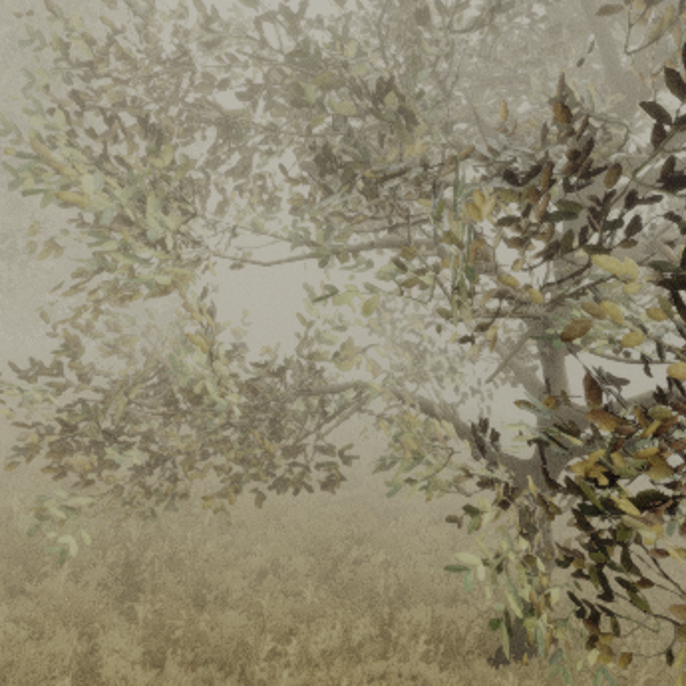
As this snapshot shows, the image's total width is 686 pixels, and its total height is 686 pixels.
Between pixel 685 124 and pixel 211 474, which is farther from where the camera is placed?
pixel 211 474

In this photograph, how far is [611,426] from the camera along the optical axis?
3.19m

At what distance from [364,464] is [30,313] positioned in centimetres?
1588

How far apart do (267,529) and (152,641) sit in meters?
3.89

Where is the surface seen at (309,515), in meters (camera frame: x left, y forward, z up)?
(0.56, 13.41, -3.51)

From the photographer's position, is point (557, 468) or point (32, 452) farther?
point (557, 468)

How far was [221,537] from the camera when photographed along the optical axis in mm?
11223

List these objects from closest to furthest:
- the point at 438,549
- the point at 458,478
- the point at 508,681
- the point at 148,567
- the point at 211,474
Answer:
1. the point at 458,478
2. the point at 508,681
3. the point at 148,567
4. the point at 438,549
5. the point at 211,474

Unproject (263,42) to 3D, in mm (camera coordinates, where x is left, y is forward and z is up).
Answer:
(830, 7208, 3385)

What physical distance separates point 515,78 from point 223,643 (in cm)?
802

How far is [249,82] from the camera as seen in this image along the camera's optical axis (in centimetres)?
752

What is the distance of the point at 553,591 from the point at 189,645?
4082mm

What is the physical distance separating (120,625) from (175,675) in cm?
111

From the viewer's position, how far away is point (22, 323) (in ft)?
98.7

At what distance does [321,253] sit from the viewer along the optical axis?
5.83 metres

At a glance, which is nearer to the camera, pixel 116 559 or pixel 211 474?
pixel 116 559

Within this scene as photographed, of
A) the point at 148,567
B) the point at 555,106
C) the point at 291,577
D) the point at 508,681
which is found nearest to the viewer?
the point at 555,106

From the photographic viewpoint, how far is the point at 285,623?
772 centimetres

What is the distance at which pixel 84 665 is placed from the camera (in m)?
7.10

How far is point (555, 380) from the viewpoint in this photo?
7.75 metres

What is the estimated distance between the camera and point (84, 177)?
4.58 metres

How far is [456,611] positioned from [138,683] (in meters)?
4.17

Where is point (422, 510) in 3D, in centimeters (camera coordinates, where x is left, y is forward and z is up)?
(-190, 1431, -372)
